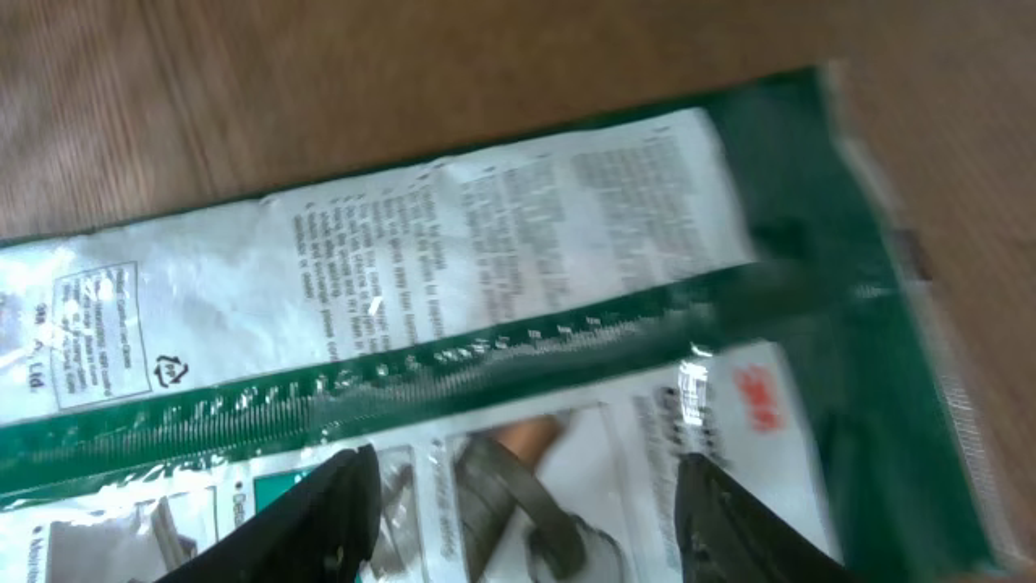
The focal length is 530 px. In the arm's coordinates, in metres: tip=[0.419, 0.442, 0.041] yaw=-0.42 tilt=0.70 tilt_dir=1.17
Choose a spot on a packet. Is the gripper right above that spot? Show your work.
Packet: pixel (437, 308)
Where the gripper would land: (515, 469)
Error right in the image ≈ -0.021 m
Error up in the image ≈ 0.042 m
Image right, in the arm's axes = (cos(yaw), sin(yaw)) = (cos(-0.42), sin(-0.42)) = (0.913, -0.408)
Image up, in the arm's axes = (-sin(yaw), cos(yaw)) = (0.408, 0.913)
Move = error right × image right + error up × image up = -0.021 × (0.913, -0.408) + 0.042 × (0.408, 0.913) = (-0.002, 0.047) m
Target = tip + move = (0.419, 0.442) + (-0.002, 0.047) = (0.417, 0.489) m
Distance to move = √((-0.002)² + 0.047²) = 0.047 m
Lined up (within 0.02 m)? 0.047 ≥ 0.02, so no
